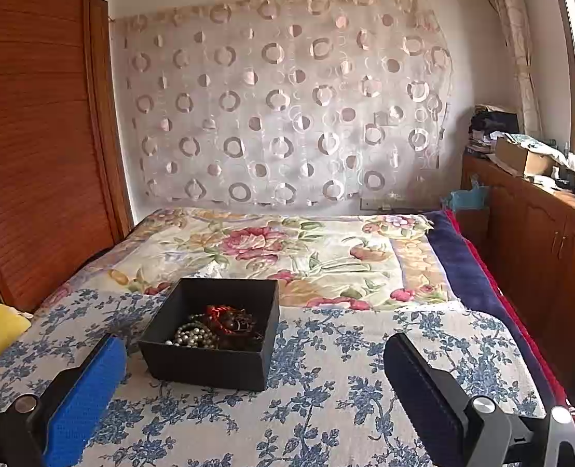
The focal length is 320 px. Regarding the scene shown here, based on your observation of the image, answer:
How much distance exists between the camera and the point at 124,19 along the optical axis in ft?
5.801

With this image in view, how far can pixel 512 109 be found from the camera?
1731 mm

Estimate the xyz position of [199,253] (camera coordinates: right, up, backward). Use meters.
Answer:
(-0.343, -0.079, -1.210)

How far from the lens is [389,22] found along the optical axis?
168.3 cm

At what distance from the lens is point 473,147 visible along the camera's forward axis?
1.883m

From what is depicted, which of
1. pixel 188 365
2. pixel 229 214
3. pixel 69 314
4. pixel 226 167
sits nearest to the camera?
pixel 188 365

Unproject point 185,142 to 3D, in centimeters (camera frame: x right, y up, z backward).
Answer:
(-71.1, 65.1, -212.9)

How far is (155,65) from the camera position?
191.0cm

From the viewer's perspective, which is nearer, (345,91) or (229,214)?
(229,214)

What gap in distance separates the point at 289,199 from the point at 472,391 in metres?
2.015

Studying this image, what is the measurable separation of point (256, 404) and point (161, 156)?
2222mm

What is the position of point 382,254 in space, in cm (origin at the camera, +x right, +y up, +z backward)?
(35.2, -7.5, -114.9)

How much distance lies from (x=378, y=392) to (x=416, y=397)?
0.768 ft

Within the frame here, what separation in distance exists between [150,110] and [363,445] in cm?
235.5

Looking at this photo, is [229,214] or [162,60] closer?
[229,214]

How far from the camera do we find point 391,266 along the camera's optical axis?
106.0 cm

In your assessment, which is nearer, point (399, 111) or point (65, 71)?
point (65, 71)

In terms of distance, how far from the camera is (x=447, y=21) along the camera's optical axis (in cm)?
162.9

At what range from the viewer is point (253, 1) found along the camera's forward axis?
1715 millimetres

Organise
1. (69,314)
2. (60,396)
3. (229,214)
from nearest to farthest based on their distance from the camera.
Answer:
(60,396), (69,314), (229,214)

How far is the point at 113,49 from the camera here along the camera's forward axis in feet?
6.081

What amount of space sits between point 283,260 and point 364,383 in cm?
86.0

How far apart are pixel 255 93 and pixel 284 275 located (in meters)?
1.430
